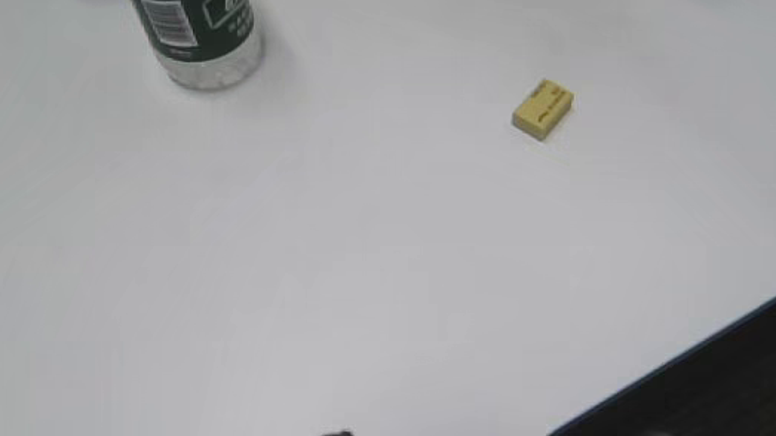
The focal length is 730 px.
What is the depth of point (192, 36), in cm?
37.5
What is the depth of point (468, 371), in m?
0.34
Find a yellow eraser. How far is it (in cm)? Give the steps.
Position in the image: (549, 103)
Endpoints: (524, 131), (561, 88)
Span in the image = sqrt((561 - 524)^2 + (131 - 88)^2) = 57 px
True span ≈ 3.2 cm
Depth = focal length * true span / span in the image = 730 * 3.2 / 57 = 41.0 cm
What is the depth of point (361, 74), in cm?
42.3
